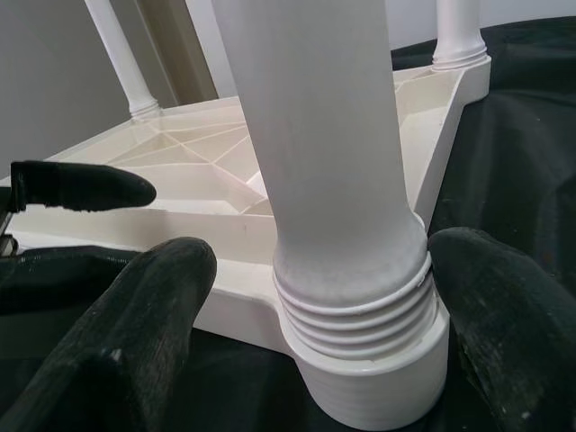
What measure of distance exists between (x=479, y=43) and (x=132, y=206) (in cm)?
34.3

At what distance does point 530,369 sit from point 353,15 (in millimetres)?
71

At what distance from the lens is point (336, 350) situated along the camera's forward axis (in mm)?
100

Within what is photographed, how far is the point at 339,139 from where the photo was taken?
7.7cm

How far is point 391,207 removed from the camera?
3.50 inches

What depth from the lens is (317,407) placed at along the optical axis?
12.3 cm

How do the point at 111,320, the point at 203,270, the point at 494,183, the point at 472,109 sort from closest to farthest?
the point at 111,320
the point at 203,270
the point at 494,183
the point at 472,109

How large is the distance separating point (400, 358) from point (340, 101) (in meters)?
0.068

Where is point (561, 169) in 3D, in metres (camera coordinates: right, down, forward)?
(0.163, -0.025, 0.217)

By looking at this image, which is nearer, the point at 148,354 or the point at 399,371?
the point at 148,354

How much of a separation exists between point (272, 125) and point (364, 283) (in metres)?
0.045

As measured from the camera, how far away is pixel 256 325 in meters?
0.148

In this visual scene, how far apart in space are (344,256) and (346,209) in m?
0.014

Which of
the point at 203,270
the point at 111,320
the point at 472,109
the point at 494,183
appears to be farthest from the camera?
the point at 472,109

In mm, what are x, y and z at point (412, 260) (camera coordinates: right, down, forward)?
(32, 13, 93)

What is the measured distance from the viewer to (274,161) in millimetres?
83

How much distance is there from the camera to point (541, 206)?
19.0 cm

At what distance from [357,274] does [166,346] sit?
1.86 inches

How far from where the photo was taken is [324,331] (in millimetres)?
99

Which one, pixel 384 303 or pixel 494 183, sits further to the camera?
pixel 494 183

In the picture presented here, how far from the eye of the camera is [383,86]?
0.255 ft

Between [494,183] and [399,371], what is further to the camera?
[494,183]

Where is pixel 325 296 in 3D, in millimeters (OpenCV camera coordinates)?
(10, 22, 94)
